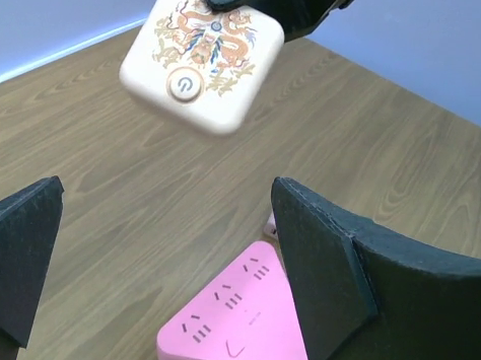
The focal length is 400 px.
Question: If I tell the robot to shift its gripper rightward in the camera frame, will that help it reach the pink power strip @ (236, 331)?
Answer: yes

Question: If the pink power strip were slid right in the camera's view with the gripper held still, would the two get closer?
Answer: no

